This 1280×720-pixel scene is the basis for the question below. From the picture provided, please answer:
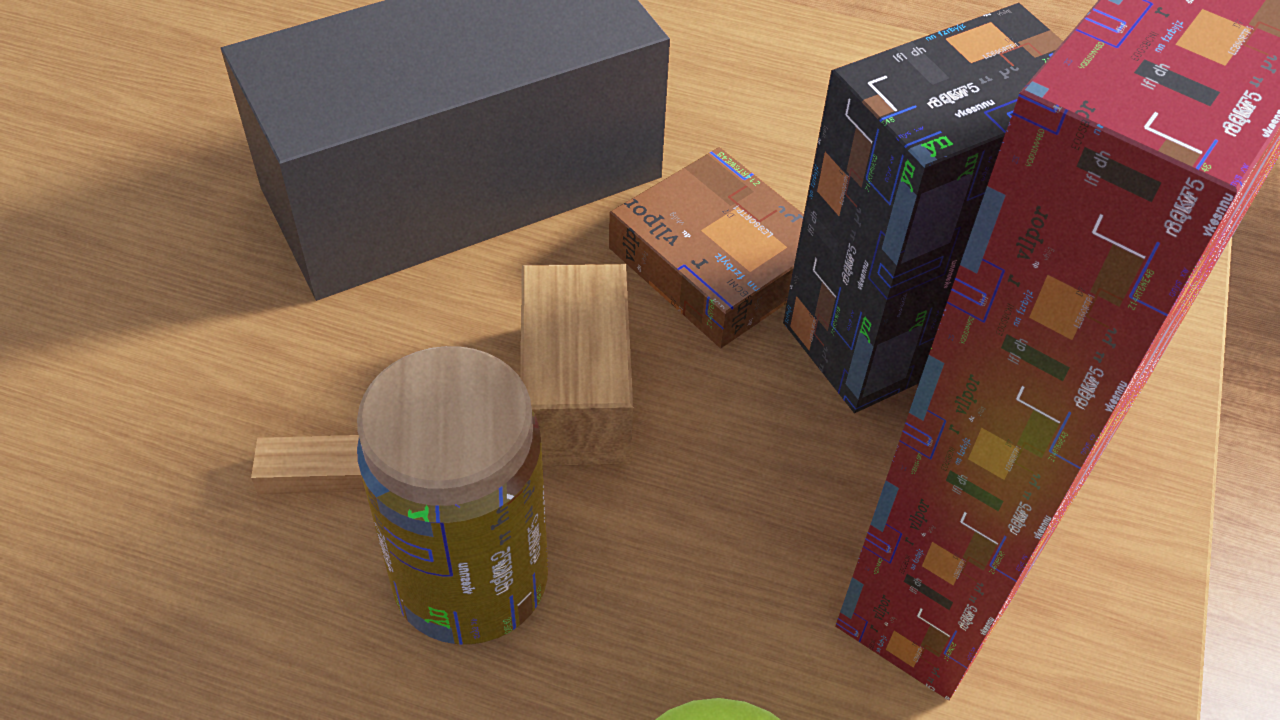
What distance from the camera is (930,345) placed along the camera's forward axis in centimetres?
58.5

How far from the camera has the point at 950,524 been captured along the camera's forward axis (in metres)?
0.434

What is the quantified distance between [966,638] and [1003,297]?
0.175 metres

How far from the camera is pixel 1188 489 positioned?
57.9 centimetres

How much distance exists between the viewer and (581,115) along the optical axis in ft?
2.046

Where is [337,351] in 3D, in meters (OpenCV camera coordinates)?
(-0.145, -0.004, 0.612)

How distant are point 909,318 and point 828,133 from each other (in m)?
0.090

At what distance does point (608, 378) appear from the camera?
549 millimetres

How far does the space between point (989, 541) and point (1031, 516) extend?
0.085ft

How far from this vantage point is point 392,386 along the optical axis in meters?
0.448

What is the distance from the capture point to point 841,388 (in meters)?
0.600

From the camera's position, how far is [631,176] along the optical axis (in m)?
0.676

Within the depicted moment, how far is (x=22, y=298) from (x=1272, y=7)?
21.87 inches

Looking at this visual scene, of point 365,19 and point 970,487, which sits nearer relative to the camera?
point 970,487

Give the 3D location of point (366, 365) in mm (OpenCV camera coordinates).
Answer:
(-130, 3, 607)

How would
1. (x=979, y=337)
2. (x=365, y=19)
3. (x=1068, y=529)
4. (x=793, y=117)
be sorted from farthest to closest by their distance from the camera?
(x=793, y=117) > (x=365, y=19) > (x=1068, y=529) > (x=979, y=337)

